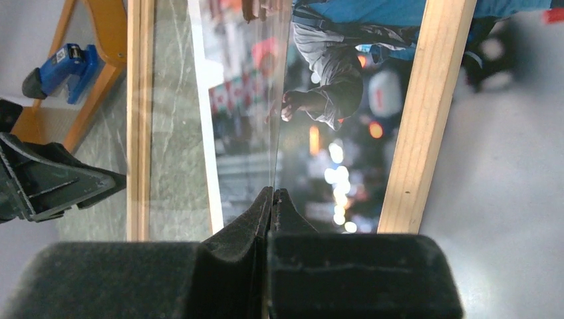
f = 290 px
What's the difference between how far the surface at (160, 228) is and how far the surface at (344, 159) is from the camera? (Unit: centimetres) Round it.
18 centimetres

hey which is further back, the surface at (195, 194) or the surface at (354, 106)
the surface at (195, 194)

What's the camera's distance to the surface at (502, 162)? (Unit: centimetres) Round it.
13 centimetres

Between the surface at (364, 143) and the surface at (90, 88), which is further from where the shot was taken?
the surface at (90, 88)

